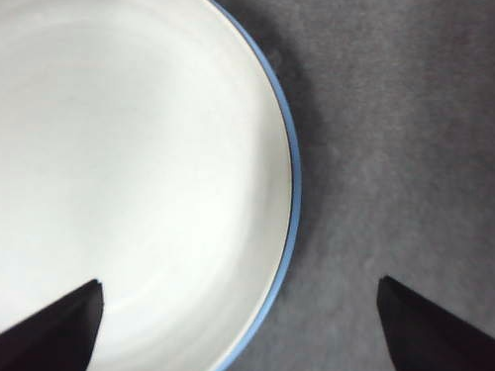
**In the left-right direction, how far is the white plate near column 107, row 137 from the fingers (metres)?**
Left: 0.065 m

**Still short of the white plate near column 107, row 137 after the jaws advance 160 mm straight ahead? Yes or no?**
No

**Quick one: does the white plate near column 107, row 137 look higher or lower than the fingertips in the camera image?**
Higher

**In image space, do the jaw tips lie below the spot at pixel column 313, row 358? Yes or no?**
No

